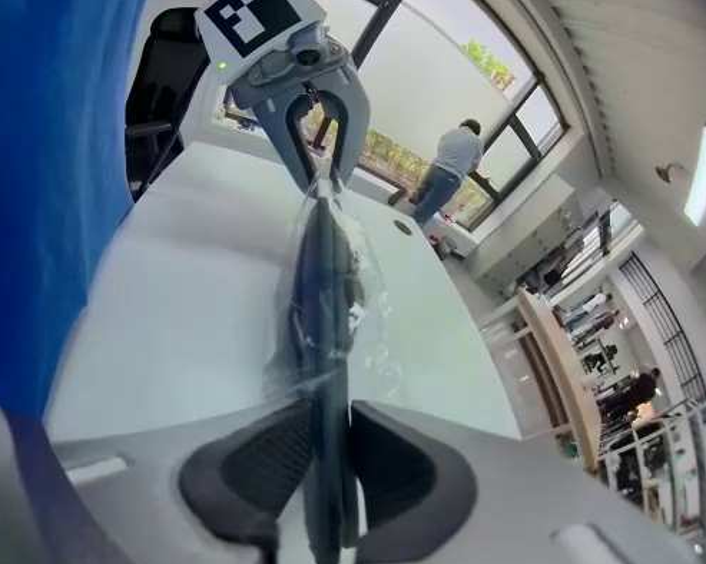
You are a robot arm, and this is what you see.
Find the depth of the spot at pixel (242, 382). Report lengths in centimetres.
About 15.4 cm from the camera.

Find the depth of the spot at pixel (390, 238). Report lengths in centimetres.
About 46.6 cm from the camera.

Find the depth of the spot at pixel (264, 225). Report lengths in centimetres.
About 28.6 cm from the camera.

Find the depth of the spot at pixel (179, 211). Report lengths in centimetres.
About 22.2 cm from the camera.

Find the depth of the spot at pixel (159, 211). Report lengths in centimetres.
About 20.5 cm from the camera.

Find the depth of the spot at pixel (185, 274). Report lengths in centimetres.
About 18.2 cm from the camera.

